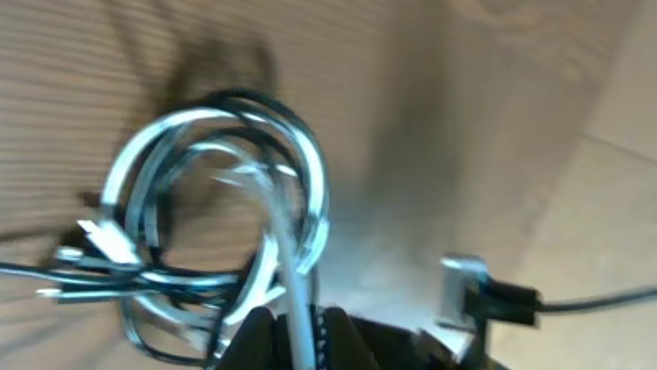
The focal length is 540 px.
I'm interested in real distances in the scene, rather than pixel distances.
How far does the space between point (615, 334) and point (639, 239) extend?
0.154 metres

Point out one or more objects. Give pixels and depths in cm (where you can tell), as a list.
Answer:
- coil (221, 208): 26.5 cm
- white cable (298, 262)
- plug (478, 295): 29.7 cm

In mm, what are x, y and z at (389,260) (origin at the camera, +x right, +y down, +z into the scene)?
(51, 64, 468)

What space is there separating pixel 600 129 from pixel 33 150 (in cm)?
85.6

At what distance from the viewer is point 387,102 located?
0.346 meters

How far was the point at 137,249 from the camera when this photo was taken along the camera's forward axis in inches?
8.72

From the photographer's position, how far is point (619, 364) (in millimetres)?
864

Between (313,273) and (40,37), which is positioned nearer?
(40,37)

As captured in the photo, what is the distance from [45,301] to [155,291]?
0.148ft

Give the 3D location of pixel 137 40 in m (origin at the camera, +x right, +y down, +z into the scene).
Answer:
(-0.069, -0.052, 0.186)

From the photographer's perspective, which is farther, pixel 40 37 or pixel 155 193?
pixel 155 193

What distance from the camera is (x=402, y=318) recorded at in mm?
564

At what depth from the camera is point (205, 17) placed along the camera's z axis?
0.671 feet

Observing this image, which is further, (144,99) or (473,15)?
(473,15)

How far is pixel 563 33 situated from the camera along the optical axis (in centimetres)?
56.9

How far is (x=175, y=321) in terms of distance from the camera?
0.258m

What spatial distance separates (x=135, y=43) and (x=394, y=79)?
18.9 cm

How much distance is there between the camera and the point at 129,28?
0.182 metres
